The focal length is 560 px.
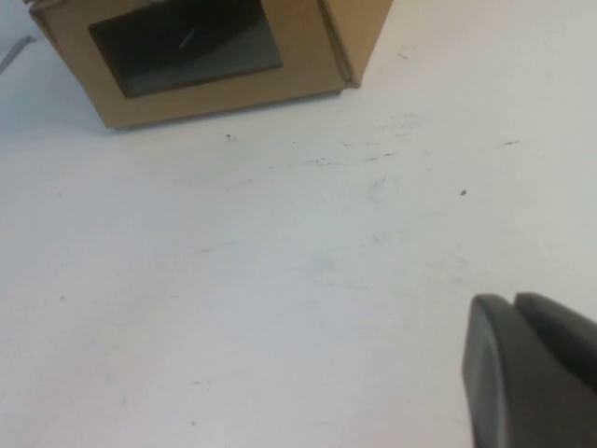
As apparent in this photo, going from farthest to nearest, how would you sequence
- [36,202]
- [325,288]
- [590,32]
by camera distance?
[36,202] → [590,32] → [325,288]

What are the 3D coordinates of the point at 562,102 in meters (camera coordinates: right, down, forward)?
(0.173, -0.082, 0.363)

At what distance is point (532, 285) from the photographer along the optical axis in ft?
0.920

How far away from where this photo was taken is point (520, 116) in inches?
14.53

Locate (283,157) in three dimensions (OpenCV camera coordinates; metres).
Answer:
(-0.006, -0.058, 0.445)

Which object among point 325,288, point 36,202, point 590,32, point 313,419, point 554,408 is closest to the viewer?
point 554,408

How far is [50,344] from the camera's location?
393 mm

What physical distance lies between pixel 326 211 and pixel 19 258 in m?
0.286

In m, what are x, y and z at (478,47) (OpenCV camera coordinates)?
(0.146, -0.143, 0.443)

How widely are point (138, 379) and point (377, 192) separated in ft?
0.623

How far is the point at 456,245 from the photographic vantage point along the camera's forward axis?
31.6 centimetres

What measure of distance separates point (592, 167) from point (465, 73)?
142 millimetres

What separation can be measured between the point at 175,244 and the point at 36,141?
34.4 cm

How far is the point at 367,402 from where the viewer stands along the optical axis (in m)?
0.270

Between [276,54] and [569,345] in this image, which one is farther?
[276,54]

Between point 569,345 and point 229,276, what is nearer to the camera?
point 569,345

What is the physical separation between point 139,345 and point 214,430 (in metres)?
0.092

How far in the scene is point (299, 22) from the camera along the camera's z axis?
1.440 ft

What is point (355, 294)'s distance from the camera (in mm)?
319

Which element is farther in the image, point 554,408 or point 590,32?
point 590,32

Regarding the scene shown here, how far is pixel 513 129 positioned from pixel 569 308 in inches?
5.61

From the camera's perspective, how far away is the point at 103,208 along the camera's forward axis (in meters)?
0.498

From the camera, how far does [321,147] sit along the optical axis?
0.434 meters
